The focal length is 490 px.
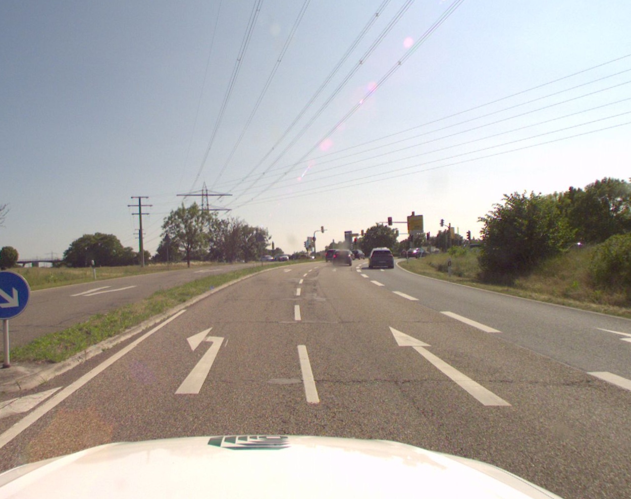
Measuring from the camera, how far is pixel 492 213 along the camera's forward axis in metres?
26.1

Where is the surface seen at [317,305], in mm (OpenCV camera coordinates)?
(-54, 1555, 13899)

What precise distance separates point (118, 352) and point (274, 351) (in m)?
2.40

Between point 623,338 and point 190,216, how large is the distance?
49.1 meters

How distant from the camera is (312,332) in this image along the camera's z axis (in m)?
9.28

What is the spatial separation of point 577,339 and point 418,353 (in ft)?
9.88

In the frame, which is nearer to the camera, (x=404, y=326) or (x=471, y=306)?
(x=404, y=326)

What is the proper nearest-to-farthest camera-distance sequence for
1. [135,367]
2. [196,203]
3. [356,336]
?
1. [135,367]
2. [356,336]
3. [196,203]

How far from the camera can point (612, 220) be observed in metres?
56.9

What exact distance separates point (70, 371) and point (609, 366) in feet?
22.5

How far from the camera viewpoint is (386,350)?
768 centimetres

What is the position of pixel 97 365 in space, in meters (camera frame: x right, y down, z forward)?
(-3.00, 1.56, 6.27)

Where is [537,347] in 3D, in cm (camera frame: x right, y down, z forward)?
(328, 148, 809)

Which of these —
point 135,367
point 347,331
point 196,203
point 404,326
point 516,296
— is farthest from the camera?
point 196,203

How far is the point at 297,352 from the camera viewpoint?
24.2ft

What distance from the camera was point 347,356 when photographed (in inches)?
283

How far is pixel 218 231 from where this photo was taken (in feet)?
219

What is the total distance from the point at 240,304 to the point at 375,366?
320 inches

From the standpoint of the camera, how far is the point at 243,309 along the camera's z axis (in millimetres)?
12943

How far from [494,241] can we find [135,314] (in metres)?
19.7

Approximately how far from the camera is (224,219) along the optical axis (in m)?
65.7

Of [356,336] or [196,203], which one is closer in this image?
[356,336]

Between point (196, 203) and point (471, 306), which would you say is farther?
point (196, 203)
